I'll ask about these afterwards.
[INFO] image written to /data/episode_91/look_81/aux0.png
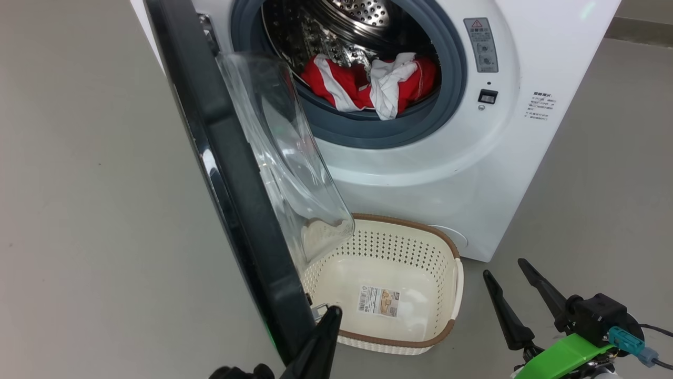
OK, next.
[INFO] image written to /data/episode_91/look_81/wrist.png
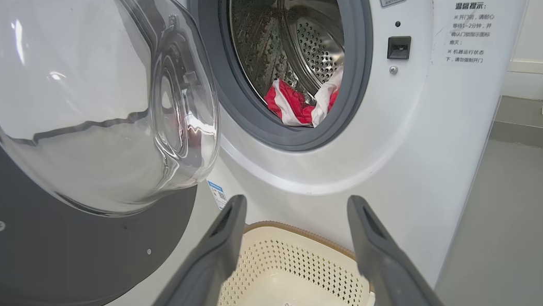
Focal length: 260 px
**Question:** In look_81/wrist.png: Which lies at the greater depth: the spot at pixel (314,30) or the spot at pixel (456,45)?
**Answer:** the spot at pixel (314,30)

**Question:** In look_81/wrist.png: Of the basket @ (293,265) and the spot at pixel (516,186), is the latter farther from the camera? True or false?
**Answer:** true

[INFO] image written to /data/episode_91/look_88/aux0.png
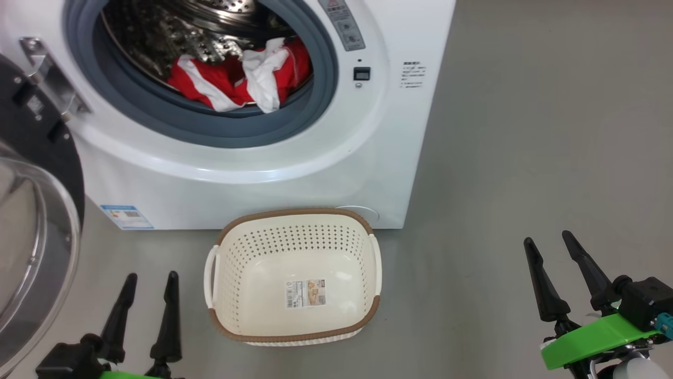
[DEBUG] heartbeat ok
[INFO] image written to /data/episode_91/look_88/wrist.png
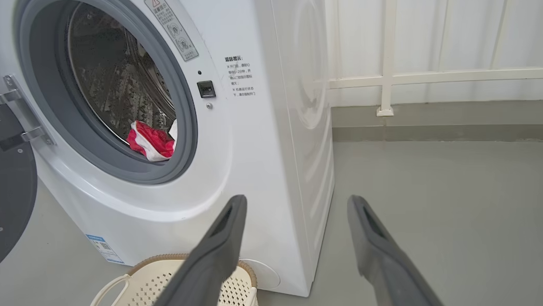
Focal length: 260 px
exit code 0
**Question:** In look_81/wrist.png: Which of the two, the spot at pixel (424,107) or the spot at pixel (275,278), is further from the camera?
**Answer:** the spot at pixel (275,278)

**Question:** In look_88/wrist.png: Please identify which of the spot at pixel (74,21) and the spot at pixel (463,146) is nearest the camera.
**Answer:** the spot at pixel (74,21)

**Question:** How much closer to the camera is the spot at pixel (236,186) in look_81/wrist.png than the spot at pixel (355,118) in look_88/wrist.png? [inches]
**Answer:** 20.0 inches

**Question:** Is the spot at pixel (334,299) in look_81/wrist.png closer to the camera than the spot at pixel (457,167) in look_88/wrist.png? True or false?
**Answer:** true

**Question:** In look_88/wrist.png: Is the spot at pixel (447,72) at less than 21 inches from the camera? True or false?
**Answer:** false

